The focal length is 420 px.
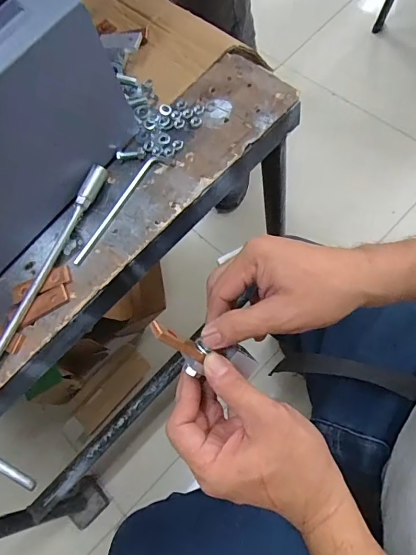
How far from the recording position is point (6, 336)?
0.380 metres

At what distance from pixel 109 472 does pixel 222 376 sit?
783 mm

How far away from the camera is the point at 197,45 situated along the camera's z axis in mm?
482

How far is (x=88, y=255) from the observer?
410 mm

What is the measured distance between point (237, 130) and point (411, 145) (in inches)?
34.81

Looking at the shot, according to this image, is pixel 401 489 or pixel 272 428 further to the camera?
pixel 401 489

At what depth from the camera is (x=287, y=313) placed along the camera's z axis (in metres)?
0.281

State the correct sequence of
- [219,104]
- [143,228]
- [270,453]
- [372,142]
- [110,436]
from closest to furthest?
[270,453] → [143,228] → [219,104] → [110,436] → [372,142]

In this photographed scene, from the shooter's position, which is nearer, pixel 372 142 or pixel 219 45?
pixel 219 45

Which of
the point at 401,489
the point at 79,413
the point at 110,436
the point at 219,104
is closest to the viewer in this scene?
the point at 401,489

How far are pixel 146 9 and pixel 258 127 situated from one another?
23.7cm

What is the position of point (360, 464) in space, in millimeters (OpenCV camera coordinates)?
(149, 183, 405)

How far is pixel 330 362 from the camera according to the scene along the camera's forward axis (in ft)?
1.569

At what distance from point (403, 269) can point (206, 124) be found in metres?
0.265

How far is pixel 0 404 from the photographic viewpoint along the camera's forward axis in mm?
390

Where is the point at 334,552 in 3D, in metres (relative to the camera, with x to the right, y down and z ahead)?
(0.076, 0.166, 0.251)

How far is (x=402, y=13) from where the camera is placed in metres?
1.234

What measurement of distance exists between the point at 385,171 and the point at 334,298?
101.1cm

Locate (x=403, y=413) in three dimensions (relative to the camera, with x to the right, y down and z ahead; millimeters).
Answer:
(196, 136, 416)

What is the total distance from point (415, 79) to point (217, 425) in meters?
1.303

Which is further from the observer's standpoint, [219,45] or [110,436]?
[110,436]

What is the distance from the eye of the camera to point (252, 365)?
0.315 metres

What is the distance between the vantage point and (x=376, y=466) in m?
0.401
